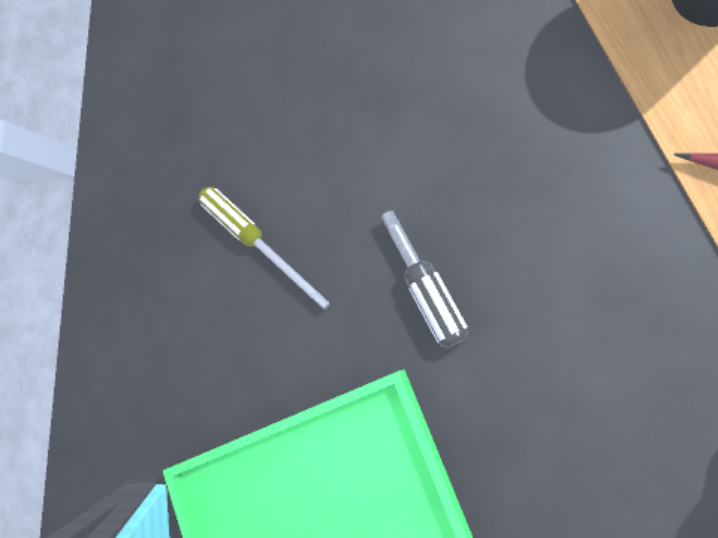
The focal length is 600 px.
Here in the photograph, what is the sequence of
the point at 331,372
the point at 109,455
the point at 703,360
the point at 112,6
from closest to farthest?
the point at 703,360 < the point at 331,372 < the point at 109,455 < the point at 112,6

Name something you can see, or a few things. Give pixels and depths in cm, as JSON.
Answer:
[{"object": "screwdriver", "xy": [428, 290], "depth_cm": 33.6}]

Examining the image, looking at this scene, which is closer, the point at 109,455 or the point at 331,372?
the point at 331,372

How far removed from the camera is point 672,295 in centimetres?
31.3

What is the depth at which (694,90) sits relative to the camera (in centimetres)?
31.7

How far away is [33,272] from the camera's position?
154.4 centimetres

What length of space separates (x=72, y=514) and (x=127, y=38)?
0.34 metres

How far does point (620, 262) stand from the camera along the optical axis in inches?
12.69

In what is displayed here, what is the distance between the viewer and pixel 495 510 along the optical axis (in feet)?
1.08

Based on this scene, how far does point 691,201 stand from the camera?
0.31m

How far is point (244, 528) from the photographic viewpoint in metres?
0.37

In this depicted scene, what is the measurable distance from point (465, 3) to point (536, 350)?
213mm

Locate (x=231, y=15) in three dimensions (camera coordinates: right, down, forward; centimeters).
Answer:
(-8.8, -17.6, 41.8)

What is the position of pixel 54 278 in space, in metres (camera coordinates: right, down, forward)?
(-0.762, 0.025, 1.521)

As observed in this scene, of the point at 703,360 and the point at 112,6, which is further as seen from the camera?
the point at 112,6

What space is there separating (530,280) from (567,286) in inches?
0.80

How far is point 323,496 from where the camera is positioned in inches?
14.09

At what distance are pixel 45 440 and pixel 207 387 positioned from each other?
1.31m
